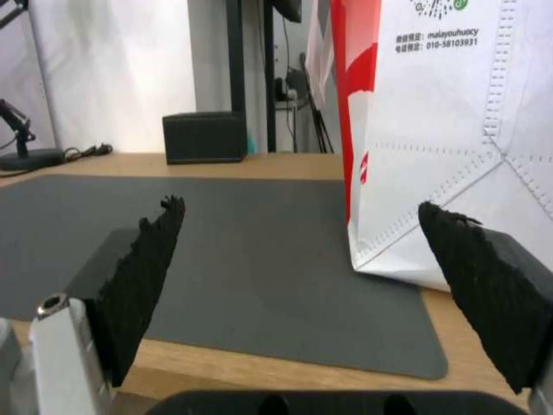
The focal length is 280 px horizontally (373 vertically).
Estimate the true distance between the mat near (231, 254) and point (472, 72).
279 millimetres
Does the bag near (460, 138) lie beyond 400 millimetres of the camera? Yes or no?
no
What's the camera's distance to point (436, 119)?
224 millimetres
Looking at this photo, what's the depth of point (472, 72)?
208 millimetres
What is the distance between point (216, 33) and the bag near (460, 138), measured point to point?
939 millimetres
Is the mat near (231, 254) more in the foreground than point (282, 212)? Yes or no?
yes
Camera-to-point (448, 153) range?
225 millimetres
